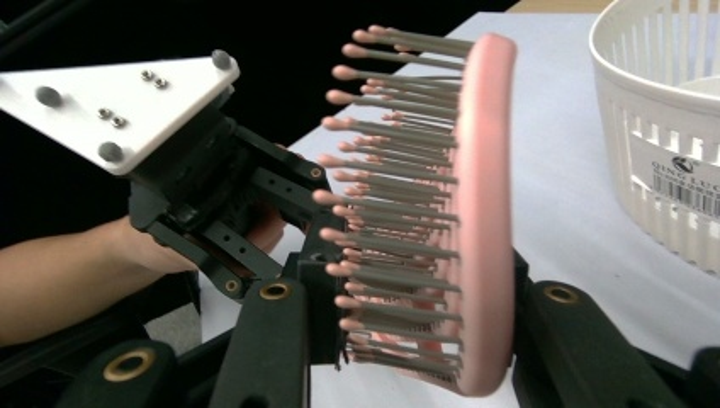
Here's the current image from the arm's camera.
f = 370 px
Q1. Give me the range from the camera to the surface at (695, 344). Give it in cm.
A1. 15.9 centimeters from the camera.

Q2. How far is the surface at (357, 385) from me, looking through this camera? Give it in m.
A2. Its depth is about 0.222 meters.

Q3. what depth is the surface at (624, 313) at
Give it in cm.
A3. That's 18.0 centimeters.

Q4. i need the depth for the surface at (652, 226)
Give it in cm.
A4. 18.5 centimeters.

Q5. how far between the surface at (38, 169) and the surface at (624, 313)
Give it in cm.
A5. About 113.5 centimeters, straight-line.

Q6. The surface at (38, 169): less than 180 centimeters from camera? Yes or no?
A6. yes

